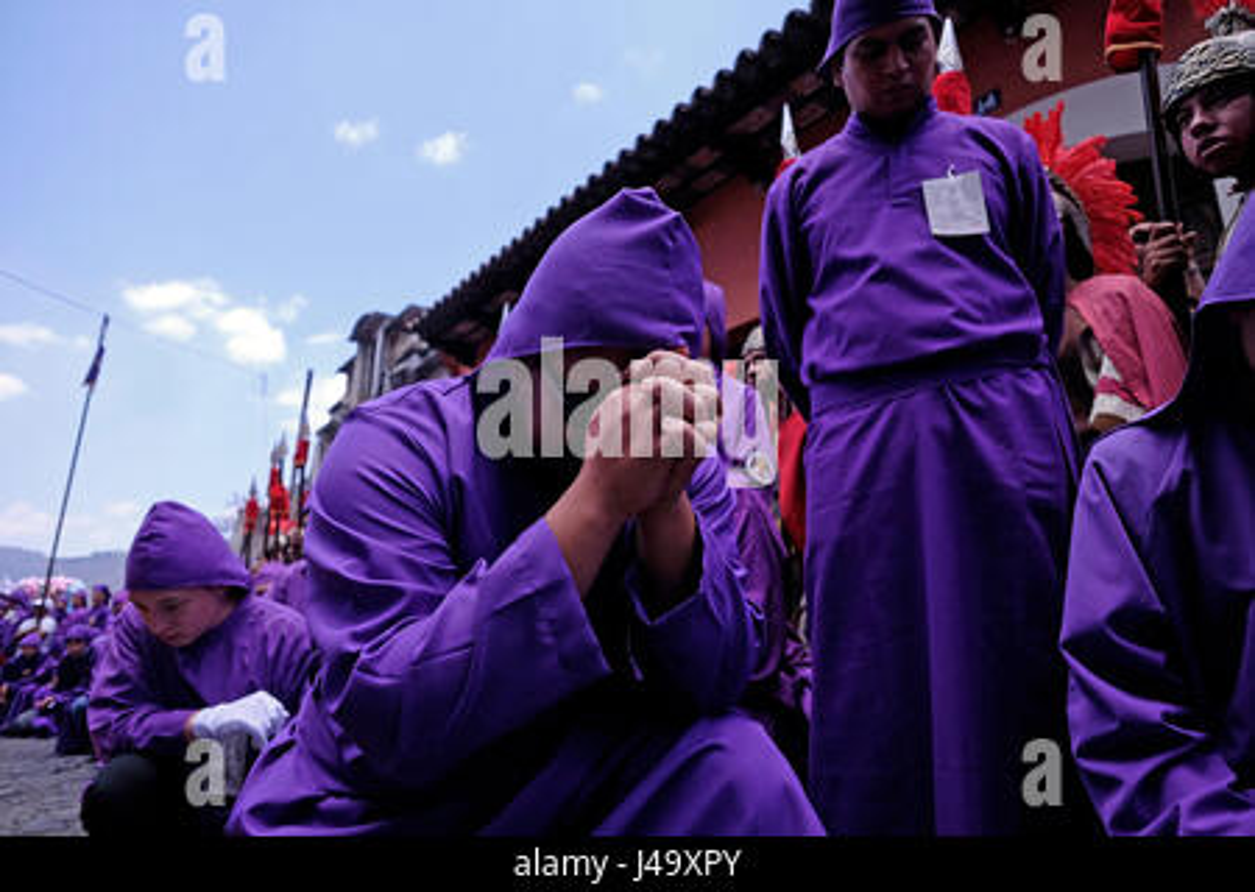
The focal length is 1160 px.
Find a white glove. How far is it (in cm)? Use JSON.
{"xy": [241, 720], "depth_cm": 227.8}
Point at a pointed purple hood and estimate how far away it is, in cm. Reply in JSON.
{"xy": [614, 282], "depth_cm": 133.5}
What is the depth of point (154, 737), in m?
2.424
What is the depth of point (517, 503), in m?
1.368
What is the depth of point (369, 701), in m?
1.094
